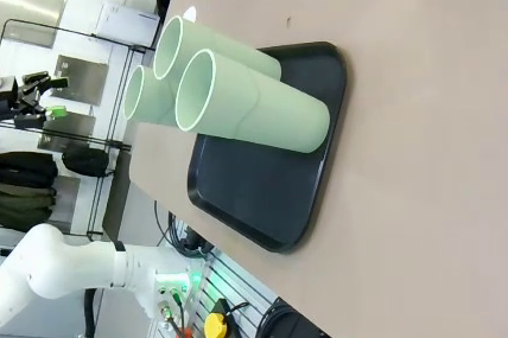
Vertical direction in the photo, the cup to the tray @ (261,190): down.
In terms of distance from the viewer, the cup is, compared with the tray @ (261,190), closer.
